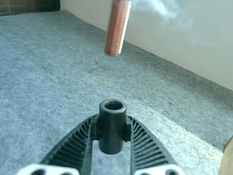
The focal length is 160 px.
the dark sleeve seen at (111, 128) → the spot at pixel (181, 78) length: 35.9 cm
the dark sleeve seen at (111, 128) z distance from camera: 10.5 cm
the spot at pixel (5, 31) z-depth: 46.8 cm
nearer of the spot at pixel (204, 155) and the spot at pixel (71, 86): The spot at pixel (204, 155)
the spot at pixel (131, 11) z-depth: 50.5 cm
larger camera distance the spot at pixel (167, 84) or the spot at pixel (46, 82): The spot at pixel (167, 84)
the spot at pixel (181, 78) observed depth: 42.2 cm
